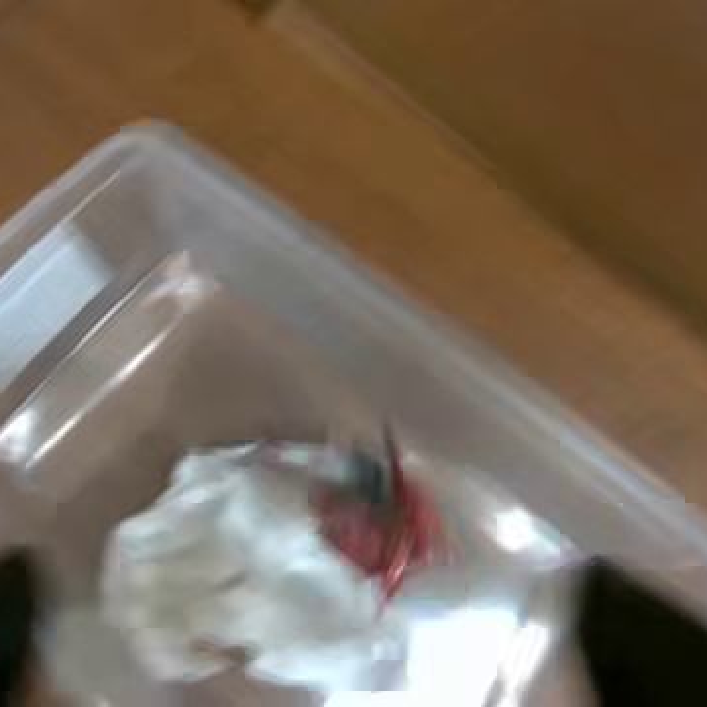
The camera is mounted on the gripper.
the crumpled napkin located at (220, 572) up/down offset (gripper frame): down 157 mm
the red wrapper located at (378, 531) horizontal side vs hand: right
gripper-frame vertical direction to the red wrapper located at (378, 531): down
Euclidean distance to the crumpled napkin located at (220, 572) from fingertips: 227 mm
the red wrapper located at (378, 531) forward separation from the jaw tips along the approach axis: 181 mm
